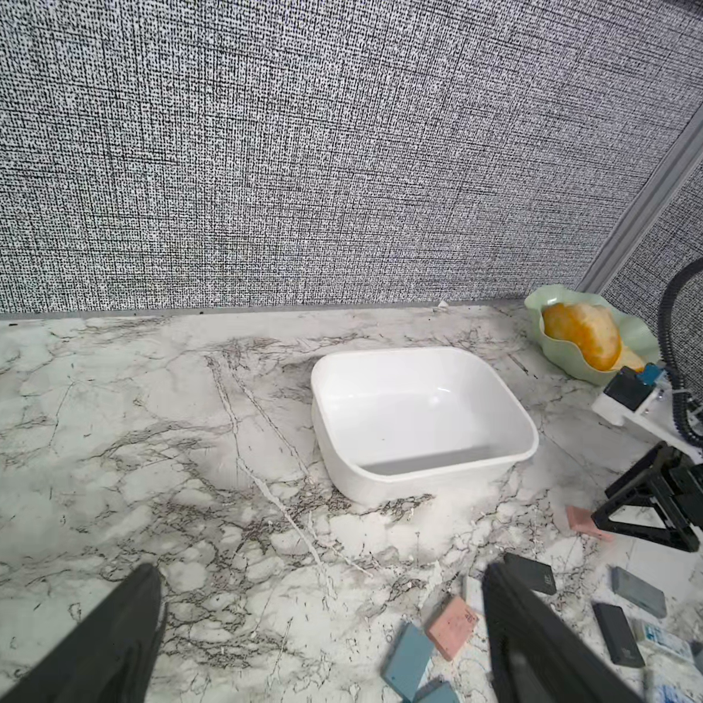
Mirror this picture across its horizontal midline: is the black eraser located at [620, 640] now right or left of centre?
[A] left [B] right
B
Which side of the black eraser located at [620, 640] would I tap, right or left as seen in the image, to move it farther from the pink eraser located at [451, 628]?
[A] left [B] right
A
